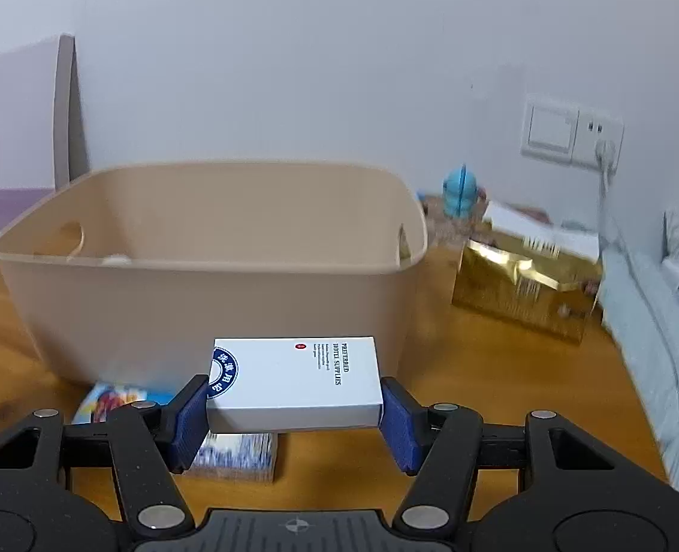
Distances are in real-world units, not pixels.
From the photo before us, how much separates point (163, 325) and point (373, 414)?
0.514 feet

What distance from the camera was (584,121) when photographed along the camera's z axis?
59.1 centimetres

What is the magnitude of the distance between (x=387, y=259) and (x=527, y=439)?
310 millimetres

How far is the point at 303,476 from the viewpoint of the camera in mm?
248

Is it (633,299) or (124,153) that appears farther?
(124,153)

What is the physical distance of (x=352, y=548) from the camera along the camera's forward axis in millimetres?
51

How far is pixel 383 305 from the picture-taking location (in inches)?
9.35

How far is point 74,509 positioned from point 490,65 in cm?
68.8

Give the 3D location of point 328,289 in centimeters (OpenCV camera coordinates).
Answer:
(-0.5, 0.7, 22.7)

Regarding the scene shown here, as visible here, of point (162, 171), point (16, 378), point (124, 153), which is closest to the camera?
point (16, 378)

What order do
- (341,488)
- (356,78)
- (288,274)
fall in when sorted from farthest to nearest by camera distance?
(356,78), (341,488), (288,274)

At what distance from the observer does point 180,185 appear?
0.40 metres

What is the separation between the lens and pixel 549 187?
2.146 feet

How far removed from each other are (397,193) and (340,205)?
6.4 cm

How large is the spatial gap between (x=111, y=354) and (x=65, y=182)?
24.37 inches

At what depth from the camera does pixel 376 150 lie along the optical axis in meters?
0.68

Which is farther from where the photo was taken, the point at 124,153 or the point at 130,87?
the point at 124,153

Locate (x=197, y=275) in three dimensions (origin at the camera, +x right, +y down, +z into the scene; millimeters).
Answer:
(-72, 0, 220)

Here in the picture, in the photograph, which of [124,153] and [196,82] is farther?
[124,153]

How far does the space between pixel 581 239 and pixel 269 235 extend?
0.33 metres

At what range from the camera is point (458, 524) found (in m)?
0.06

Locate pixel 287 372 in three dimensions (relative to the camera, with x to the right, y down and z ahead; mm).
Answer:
(-16, 30, 135)

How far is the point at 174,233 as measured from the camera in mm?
425
